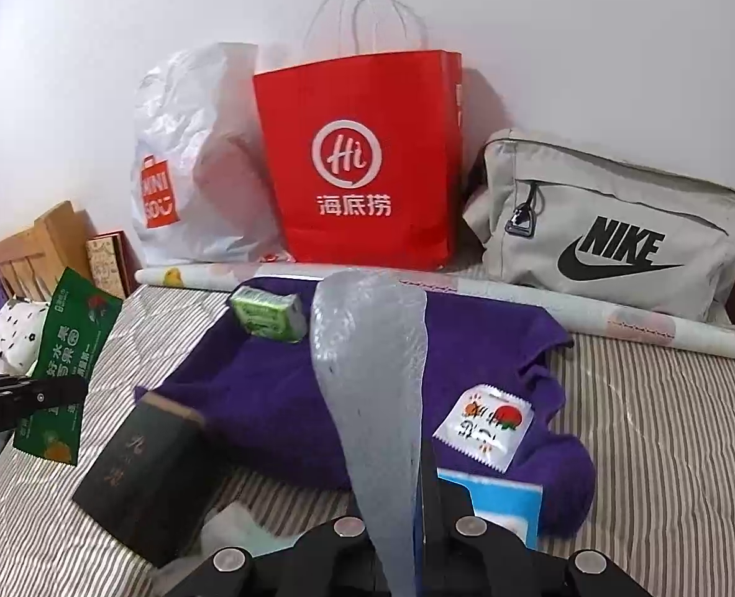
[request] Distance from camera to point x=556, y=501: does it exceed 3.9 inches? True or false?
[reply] true
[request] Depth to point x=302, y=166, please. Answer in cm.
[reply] I'd say 45.2 centimetres.
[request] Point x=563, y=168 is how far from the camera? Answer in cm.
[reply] It's 35.3 centimetres away.
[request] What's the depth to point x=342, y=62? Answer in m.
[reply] 0.364 metres, roughly.
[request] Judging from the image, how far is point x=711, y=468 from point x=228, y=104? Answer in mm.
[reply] They're about 662 millimetres apart.
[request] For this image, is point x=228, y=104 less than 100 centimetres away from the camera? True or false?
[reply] true
